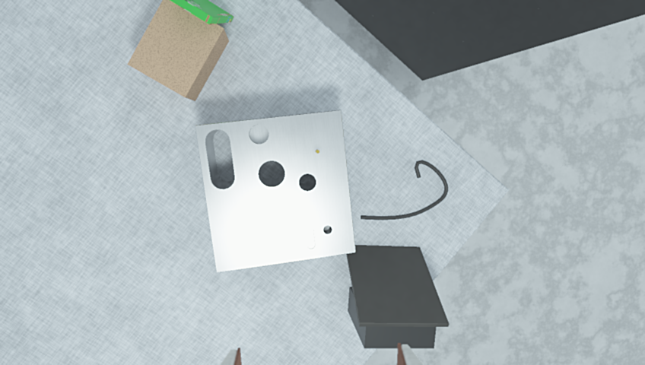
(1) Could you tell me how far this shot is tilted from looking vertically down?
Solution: roughly 10 degrees
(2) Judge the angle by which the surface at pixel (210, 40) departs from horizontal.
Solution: roughly 1 degree
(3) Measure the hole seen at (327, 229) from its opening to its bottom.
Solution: roughly 2 cm
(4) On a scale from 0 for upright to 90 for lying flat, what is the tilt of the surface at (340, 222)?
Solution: roughly 90 degrees
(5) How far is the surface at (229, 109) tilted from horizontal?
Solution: roughly 0 degrees
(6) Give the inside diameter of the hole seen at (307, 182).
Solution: roughly 2 cm
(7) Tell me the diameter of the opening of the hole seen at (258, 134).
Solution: roughly 2 cm
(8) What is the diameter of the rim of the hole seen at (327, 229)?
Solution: roughly 1 cm
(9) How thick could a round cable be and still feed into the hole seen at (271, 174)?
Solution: roughly 3 cm
